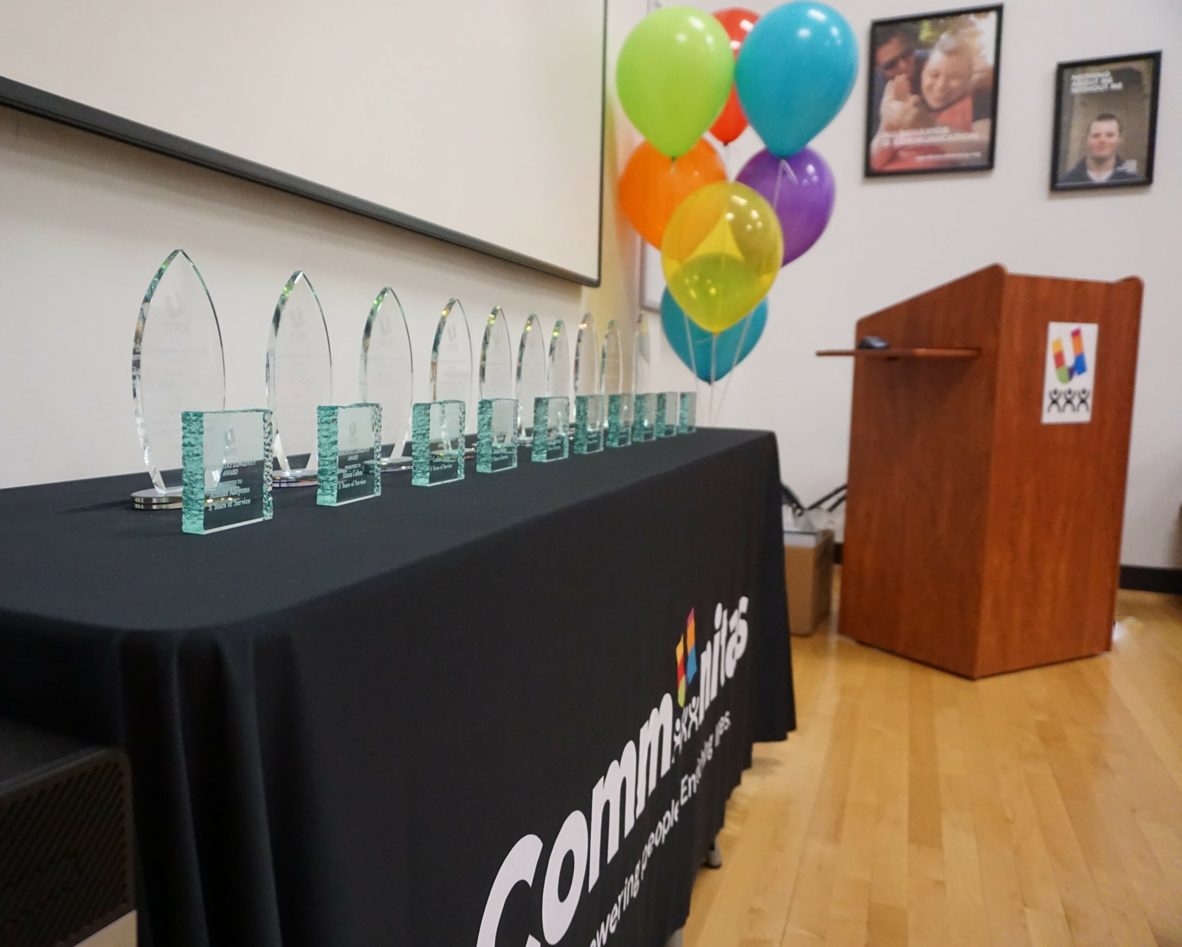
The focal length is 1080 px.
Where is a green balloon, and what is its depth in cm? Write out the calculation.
Position in the image: (675, 77)
Edges: (663, 153), (686, 7)
Size in the image = sqrt((686 - 663)^2 + (153 - 7)^2) = 148 px
Actual size ≈ 30.8 cm
Depth = focal length * actual size / size in the image = 1080 * 30.8 / 148 = 224.8 cm
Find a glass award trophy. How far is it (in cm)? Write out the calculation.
Position in the image: (174, 372)
Edges: (159, 507), (183, 252)
Size in the image = sqrt((183 - 159)^2 + (507 - 252)^2) = 256 px
Actual size ≈ 28.7 cm
Depth = focal length * actual size / size in the image = 1080 * 28.7 / 256 = 121.1 cm
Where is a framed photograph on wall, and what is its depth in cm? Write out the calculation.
Position in the image: (1105, 122)
Edges: (1086, 189), (1123, 56)
Size in the image = sqrt((1123 - 1086)^2 + (189 - 56)^2) = 138 px
Actual size ≈ 45.6 cm
Depth = focal length * actual size / size in the image = 1080 * 45.6 / 138 = 356.9 cm
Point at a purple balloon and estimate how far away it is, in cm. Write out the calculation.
Position in the image: (793, 195)
Edges: (766, 149), (815, 243)
Size in the image = sqrt((815 - 766)^2 + (243 - 149)^2) = 106 px
Actual size ≈ 24.9 cm
Depth = focal length * actual size / size in the image = 1080 * 24.9 / 106 = 253.7 cm
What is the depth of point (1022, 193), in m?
3.684
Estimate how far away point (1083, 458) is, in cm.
287.0
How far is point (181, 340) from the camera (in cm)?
121.2
